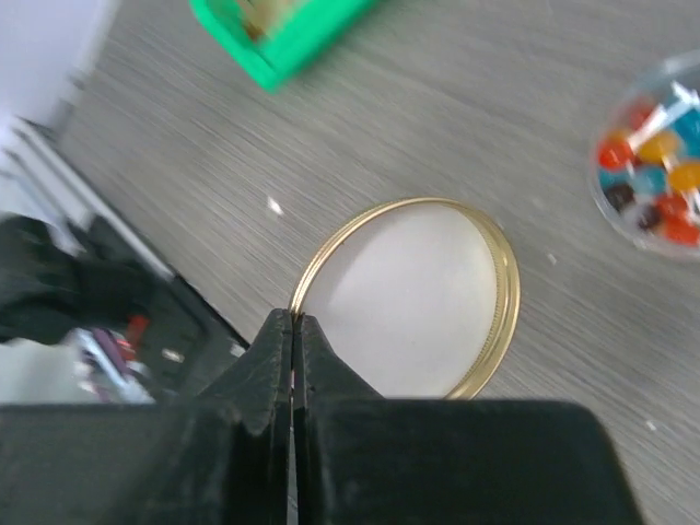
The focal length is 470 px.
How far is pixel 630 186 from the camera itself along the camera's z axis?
234 mm

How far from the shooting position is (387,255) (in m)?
0.154

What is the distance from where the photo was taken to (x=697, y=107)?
0.220 meters

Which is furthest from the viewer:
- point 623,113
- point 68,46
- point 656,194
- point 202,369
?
point 68,46

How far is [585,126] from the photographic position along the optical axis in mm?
274

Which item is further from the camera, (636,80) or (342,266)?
(636,80)

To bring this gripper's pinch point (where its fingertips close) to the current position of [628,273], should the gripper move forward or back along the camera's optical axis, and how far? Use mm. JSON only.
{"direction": "forward", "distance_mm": 111}

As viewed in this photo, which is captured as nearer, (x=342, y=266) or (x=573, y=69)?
(x=342, y=266)

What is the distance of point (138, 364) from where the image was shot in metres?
0.417

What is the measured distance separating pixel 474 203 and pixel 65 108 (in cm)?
48.7

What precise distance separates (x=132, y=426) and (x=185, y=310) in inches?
15.09

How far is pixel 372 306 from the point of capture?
0.158 meters

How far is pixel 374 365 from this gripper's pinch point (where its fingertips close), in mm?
34

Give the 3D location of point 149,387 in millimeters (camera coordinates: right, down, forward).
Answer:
(-180, 112, 407)

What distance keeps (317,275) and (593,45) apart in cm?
22.9

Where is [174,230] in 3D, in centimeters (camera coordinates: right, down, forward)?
(-16.0, -2.9, 41.8)

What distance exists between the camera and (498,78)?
29.8cm

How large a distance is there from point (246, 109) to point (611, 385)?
321 millimetres

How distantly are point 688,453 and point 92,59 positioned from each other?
61.3 centimetres

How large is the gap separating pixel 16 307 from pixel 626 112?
15.24 inches

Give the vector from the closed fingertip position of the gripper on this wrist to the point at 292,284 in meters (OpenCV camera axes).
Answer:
(-0.026, -0.003, 0.206)

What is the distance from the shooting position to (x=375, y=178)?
33.0 cm

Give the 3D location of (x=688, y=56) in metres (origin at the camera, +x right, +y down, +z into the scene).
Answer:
(0.169, -0.103, 0.254)

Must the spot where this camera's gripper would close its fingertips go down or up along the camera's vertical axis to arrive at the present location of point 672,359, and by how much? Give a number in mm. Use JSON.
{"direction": "down", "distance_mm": 28}

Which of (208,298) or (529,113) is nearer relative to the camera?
(529,113)

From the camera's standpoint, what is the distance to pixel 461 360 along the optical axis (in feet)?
0.560

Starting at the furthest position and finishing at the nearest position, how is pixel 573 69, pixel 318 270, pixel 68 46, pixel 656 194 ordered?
pixel 68 46 → pixel 573 69 → pixel 656 194 → pixel 318 270
